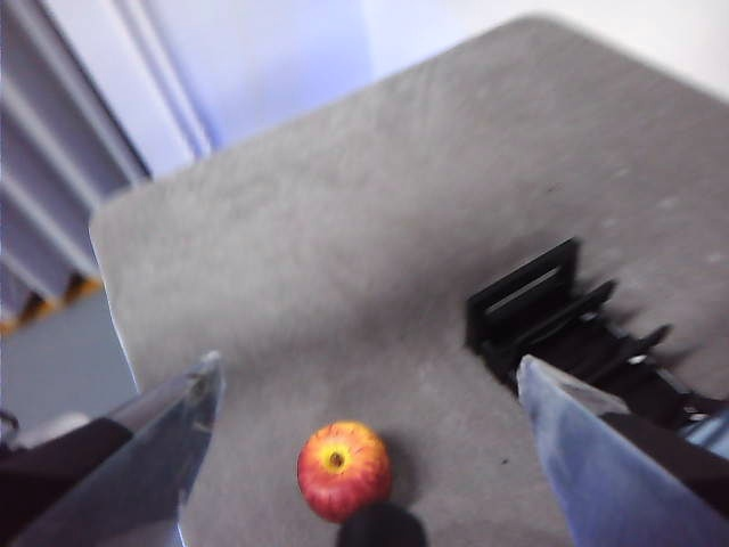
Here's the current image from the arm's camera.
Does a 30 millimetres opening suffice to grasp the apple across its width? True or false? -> false
